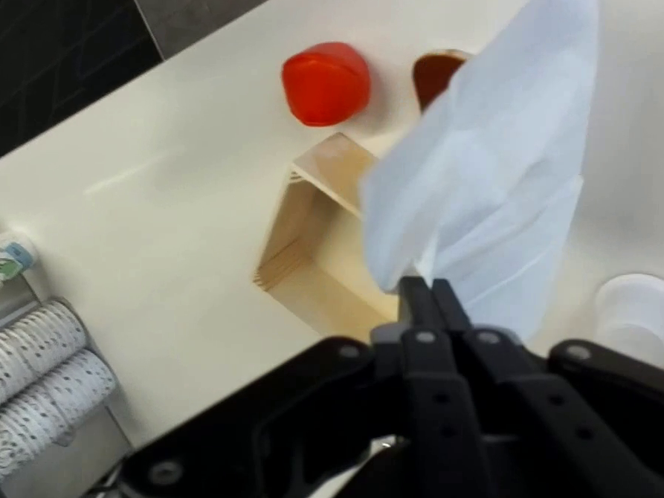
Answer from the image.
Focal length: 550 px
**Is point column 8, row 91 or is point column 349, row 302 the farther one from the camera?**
point column 8, row 91

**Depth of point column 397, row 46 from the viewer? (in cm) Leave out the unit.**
34.8

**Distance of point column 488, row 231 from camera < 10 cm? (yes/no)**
No.

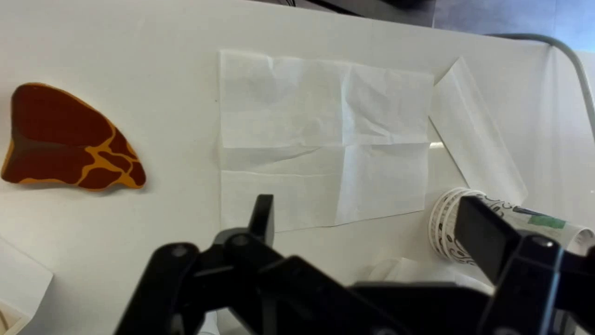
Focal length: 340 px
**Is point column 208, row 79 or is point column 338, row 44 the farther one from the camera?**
point column 338, row 44

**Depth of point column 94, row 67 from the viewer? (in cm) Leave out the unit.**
23.5

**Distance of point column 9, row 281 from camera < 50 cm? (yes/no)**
Yes.

